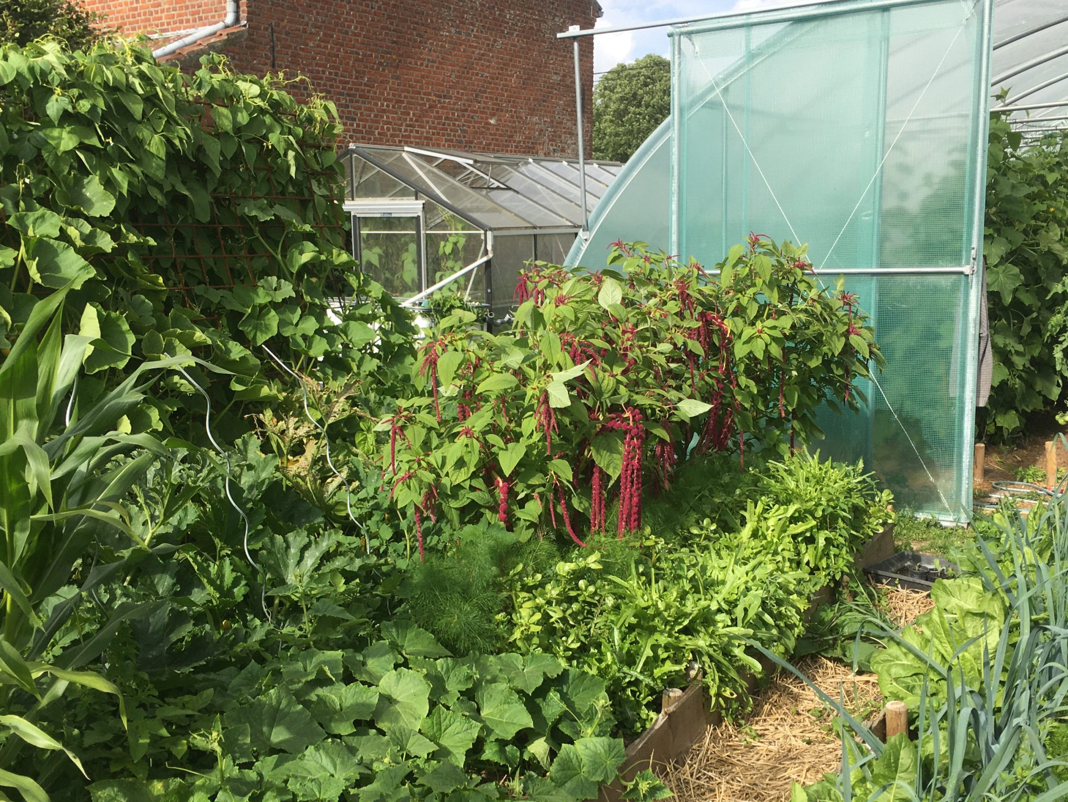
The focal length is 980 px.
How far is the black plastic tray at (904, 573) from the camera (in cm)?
405.9
